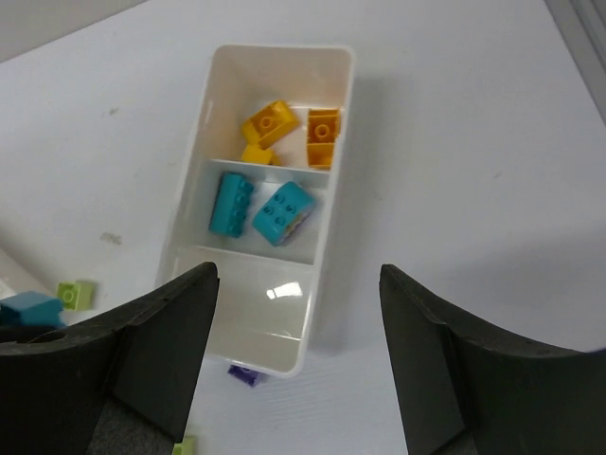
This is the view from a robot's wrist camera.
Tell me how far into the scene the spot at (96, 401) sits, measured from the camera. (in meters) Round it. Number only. 0.07
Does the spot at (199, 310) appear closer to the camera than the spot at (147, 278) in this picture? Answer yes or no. yes
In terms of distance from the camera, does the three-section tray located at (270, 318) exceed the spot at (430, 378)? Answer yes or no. yes
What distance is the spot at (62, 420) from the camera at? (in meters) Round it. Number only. 0.06
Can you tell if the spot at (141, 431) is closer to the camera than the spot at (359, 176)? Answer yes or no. yes
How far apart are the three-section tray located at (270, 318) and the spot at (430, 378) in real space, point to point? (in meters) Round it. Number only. 0.32
